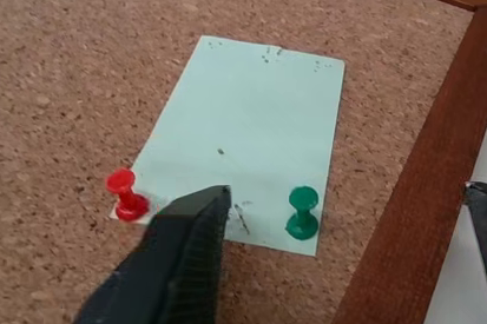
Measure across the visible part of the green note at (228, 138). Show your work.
Real size ≈ 5.0 cm
Opposite edges: (156, 125), (331, 158)
Apparent size = sqrt((331 - 156)^2 + (158 - 125)^2) = 178 px
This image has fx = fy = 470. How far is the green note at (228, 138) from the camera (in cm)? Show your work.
Depth = focal length * real size / apparent size = 470 * 5.0 / 178 = 13.2 cm
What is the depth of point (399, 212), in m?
0.118
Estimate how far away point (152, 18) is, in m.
0.164
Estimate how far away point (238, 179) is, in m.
0.121
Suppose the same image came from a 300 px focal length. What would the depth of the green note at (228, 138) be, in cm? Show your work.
Depth = focal length * real size / apparent size = 300 * 5.0 / 178 = 8.4 cm
